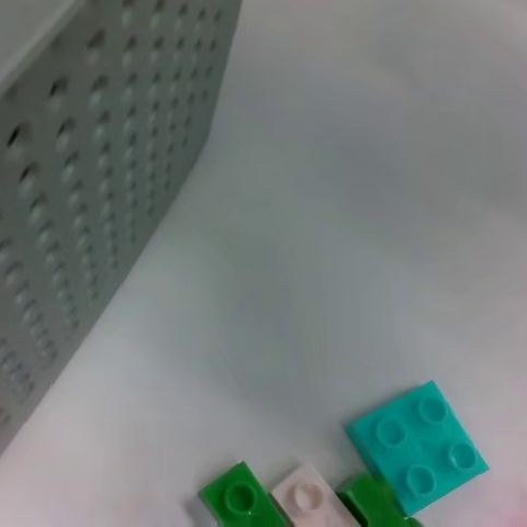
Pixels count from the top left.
For someone facing the camera, would it be right to tell them the green block at <239, 504> is on their left compared to the teal block at <413, 441>?
A: yes
B: no
-> B
If the teal block at <413, 441> stays put and the green block at <239, 504> is nudged so they touch, which way is the green block at <239, 504> nudged, right or left, as the camera sees it?
A: right
B: left
-> A
